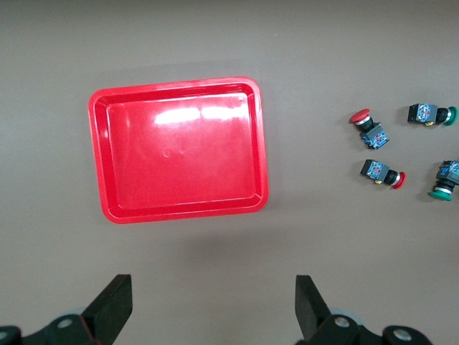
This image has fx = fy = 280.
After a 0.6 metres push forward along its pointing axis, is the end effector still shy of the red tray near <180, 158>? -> No
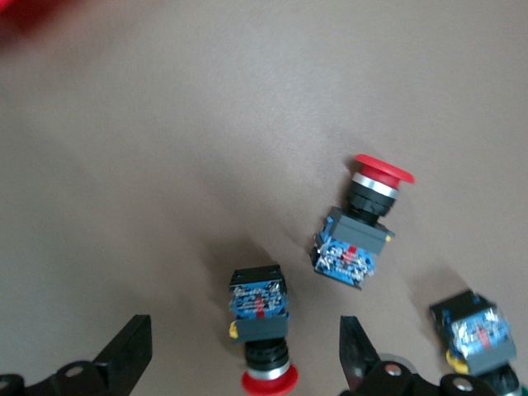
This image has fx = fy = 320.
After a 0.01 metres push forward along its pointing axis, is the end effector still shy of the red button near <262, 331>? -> Yes
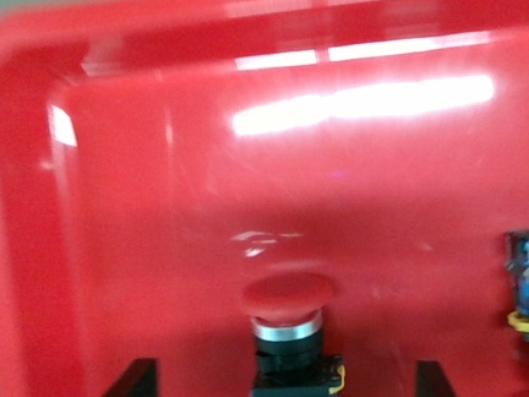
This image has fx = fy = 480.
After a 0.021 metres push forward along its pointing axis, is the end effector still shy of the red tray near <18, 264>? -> Yes
